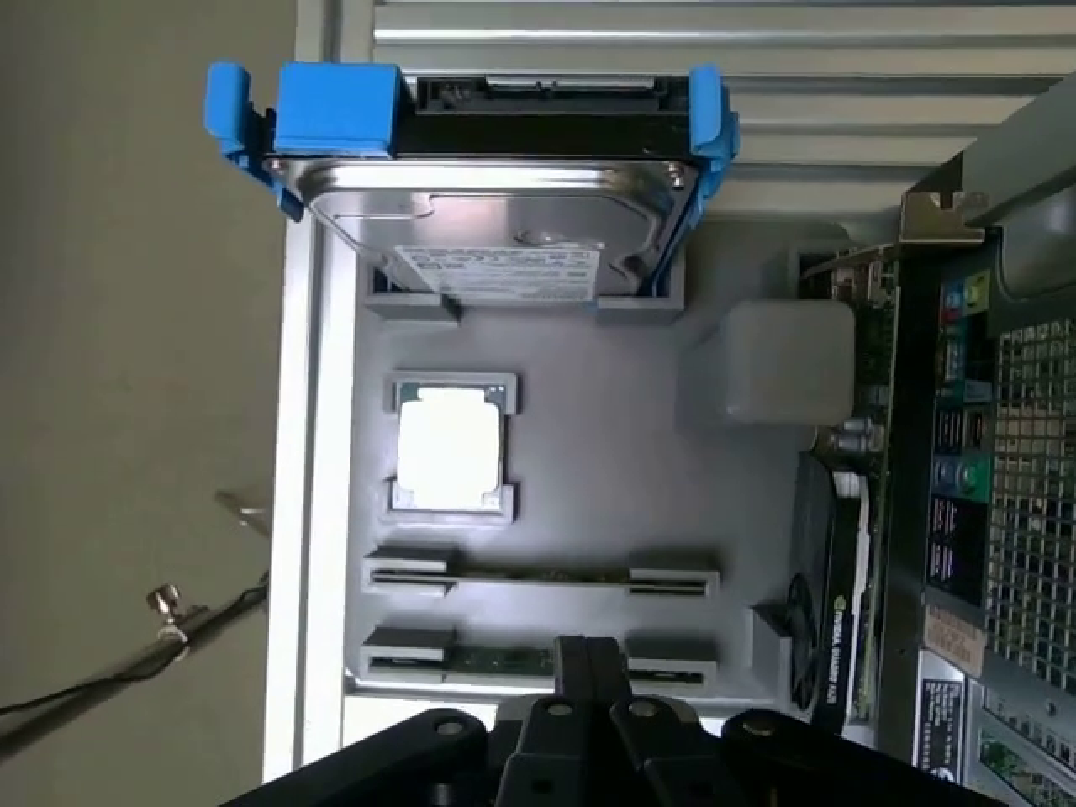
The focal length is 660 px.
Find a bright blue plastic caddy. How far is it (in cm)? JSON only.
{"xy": [337, 111], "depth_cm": 14.2}
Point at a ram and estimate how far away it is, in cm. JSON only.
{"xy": [488, 661], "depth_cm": 28.0}
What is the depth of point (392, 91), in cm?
14.2
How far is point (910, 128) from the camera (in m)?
0.29
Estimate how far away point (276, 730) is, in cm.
29.8
